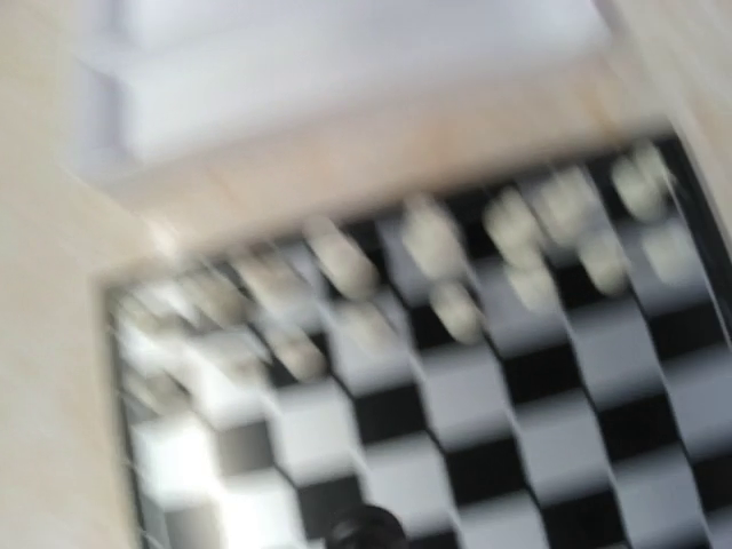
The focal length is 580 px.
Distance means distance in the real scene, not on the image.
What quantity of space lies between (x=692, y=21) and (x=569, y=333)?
0.613 feet

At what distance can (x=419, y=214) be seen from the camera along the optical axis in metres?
0.249

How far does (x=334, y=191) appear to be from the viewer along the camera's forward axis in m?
0.277

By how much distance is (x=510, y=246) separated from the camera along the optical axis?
233mm

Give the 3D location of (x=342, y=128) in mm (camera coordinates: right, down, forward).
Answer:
(-9, -73, 286)

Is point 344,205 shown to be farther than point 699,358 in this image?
Yes

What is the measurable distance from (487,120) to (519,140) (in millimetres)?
18

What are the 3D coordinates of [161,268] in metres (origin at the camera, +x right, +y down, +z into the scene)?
(-0.093, -0.003, 0.265)

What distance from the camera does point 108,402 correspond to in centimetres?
26.9

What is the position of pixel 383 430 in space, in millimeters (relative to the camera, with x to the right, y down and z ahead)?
(9, 62, 228)

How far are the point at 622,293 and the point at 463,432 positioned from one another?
86 mm

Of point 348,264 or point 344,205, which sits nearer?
point 348,264

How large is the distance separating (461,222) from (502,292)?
0.114 ft

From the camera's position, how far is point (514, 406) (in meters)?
0.222

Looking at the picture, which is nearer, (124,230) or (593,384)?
(593,384)

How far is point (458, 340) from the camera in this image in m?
0.232

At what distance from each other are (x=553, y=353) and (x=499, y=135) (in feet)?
0.355

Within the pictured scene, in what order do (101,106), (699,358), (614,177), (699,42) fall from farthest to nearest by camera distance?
1. (101,106)
2. (699,42)
3. (614,177)
4. (699,358)

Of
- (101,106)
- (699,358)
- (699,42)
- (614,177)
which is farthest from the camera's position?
(101,106)

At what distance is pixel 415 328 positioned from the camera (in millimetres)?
237

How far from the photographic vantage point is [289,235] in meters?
0.258

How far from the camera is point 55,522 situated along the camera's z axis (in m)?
0.258

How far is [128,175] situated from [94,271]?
2.14 inches
